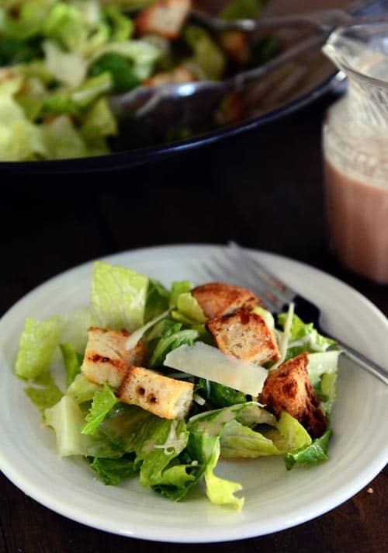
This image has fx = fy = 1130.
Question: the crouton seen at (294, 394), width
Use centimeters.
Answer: approx. 2.6 centimeters

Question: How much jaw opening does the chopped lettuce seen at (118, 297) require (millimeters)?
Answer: approx. 33 millimeters

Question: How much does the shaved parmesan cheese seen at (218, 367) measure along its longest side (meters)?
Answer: approx. 0.051 meters

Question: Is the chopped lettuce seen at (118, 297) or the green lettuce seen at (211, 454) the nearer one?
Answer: the green lettuce

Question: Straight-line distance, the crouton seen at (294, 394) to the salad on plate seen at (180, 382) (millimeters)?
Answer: approx. 60 millimeters

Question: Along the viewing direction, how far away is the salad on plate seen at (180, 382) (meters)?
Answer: approx. 0.573 meters

